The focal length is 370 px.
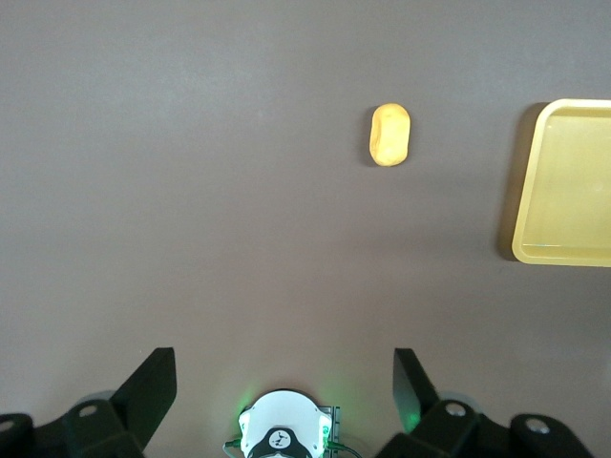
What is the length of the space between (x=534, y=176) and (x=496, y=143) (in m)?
0.076

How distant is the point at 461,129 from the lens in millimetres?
581

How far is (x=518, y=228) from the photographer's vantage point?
23.26 inches

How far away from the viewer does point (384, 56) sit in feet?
1.836

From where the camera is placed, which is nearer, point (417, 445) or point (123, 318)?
point (417, 445)

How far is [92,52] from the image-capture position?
56.4 cm

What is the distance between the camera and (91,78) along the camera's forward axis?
0.575 metres

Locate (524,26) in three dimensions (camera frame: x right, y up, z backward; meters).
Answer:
(0.317, 0.303, -0.538)

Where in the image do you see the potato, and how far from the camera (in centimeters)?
(389,134), 53.8 centimeters

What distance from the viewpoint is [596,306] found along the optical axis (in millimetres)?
646

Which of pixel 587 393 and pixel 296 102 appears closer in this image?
pixel 296 102

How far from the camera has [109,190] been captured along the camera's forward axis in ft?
2.047

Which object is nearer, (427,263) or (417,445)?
(417,445)

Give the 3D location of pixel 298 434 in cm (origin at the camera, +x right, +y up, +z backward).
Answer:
(-1.9, -38.1, -69.4)

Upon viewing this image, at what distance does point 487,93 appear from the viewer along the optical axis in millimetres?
565

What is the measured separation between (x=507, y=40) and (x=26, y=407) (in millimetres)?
1114

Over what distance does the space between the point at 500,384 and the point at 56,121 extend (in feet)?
2.982

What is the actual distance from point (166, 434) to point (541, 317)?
0.768 metres
